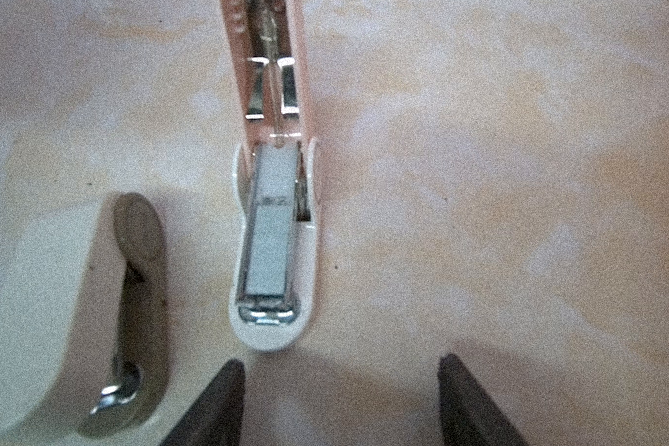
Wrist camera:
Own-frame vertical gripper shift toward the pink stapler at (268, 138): up
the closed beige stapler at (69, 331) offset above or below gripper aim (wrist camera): 2.7 centimeters up
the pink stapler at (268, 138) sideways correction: 2.3 centimeters left
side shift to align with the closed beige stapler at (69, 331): 6.0 centimeters left
